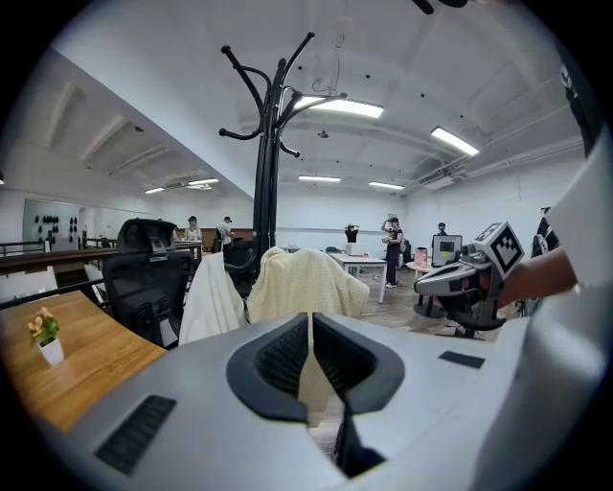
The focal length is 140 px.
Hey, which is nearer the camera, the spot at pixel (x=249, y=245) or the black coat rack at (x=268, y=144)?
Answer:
black coat rack at (x=268, y=144)
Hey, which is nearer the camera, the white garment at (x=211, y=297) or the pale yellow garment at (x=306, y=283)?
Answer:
white garment
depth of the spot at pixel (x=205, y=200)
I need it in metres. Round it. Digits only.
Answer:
4.90
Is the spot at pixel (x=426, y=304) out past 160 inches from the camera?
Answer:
No
